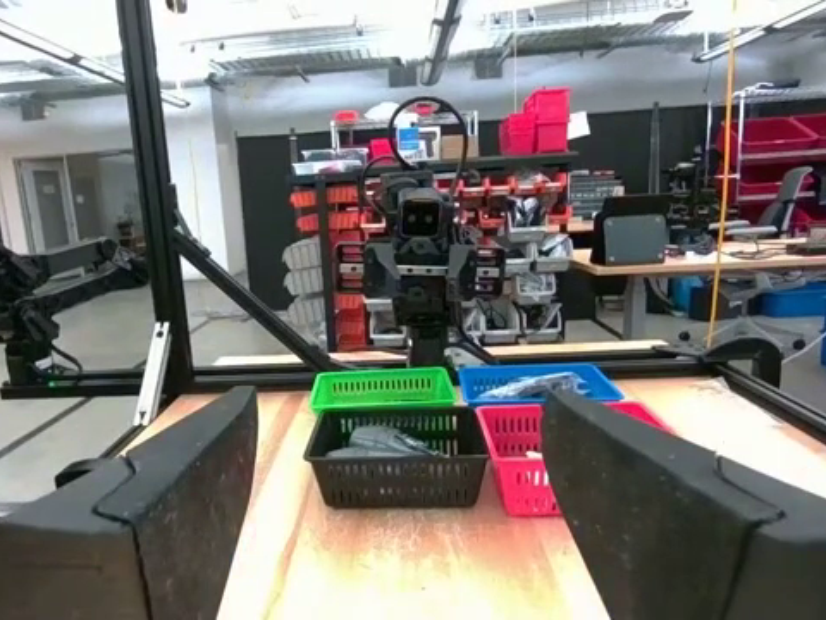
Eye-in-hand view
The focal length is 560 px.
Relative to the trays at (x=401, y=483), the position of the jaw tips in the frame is higher.
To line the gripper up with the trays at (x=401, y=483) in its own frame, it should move 0.036 meters to the right and 0.227 meters down.
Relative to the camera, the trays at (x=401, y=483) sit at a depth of 0.446 meters.
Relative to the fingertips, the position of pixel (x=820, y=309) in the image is higher.
